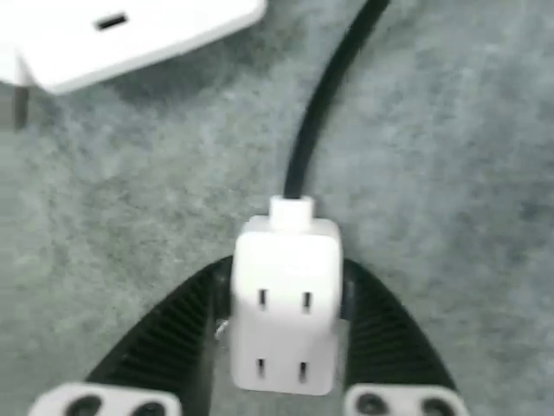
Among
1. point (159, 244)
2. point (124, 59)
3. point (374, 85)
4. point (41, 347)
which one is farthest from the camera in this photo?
point (41, 347)

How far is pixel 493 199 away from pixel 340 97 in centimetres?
5.3

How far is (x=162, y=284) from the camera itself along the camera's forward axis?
131 mm

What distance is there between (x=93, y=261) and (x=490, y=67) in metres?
0.129

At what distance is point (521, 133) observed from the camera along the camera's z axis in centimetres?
10.3

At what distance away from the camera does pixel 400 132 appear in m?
0.105

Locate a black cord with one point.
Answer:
(325, 105)

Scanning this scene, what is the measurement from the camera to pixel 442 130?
0.104 meters

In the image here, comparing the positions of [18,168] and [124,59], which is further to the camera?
[18,168]

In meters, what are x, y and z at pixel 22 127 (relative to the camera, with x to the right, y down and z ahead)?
(-0.073, -0.022, 0.108)

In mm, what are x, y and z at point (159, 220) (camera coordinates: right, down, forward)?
(-39, 4, 120)

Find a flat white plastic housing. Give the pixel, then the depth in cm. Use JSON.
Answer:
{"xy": [130, 34], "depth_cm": 7.6}

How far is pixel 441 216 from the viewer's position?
115mm

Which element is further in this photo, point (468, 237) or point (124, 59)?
point (468, 237)

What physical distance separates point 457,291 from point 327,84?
0.259ft

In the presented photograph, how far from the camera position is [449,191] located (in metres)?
0.112

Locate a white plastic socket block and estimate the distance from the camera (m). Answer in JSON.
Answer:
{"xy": [287, 303], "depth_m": 0.108}

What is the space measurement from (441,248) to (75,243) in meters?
0.115

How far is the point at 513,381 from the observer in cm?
14.3

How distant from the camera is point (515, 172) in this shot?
0.356ft
